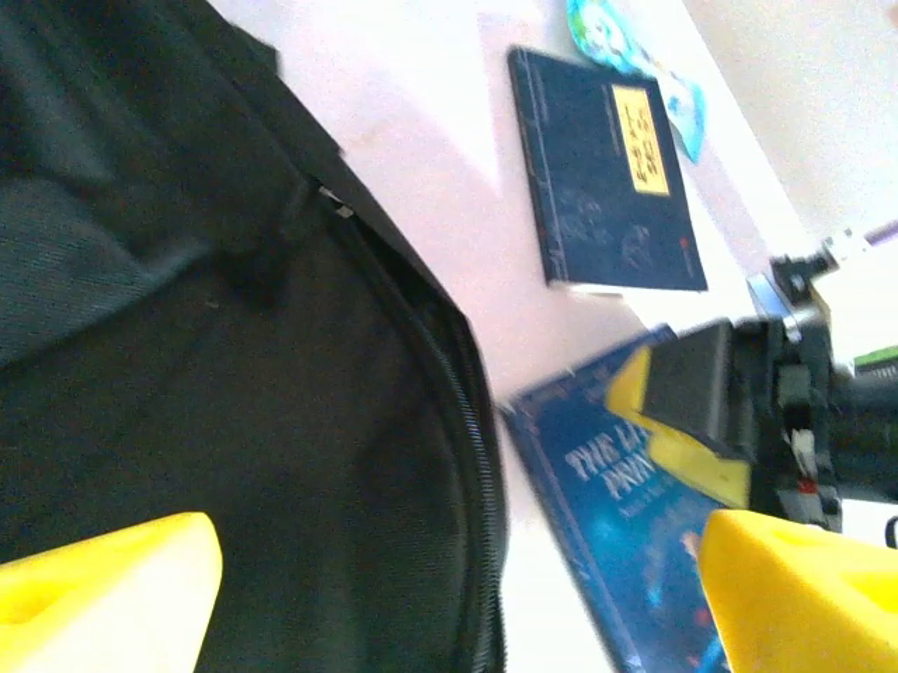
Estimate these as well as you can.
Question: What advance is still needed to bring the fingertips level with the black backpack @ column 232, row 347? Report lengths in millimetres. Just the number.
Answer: 107

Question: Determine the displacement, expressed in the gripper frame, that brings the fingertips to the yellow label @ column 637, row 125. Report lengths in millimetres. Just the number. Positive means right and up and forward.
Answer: (137, 27, 379)

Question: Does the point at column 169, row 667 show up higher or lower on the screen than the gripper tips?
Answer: Lower

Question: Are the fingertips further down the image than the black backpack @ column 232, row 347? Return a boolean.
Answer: True

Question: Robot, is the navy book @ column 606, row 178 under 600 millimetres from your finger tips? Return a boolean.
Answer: True

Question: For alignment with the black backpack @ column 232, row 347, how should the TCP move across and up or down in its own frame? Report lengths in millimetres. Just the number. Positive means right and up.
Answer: (-82, -21)

